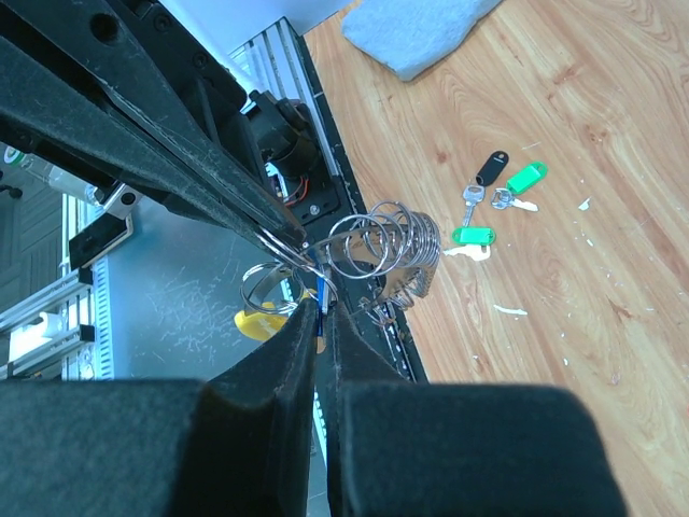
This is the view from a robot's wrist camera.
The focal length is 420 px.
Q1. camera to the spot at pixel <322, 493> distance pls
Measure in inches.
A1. It's 2.8 inches away.

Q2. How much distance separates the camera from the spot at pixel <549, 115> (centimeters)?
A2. The depth is 48.8 centimeters.

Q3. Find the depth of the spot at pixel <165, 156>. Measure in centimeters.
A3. About 12.4 centimeters.

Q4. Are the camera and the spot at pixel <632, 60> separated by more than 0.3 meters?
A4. Yes.

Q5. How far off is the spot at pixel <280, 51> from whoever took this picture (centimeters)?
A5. 72.2 centimeters, roughly.

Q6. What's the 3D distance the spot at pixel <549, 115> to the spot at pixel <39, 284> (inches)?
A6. Around 100.9 inches.

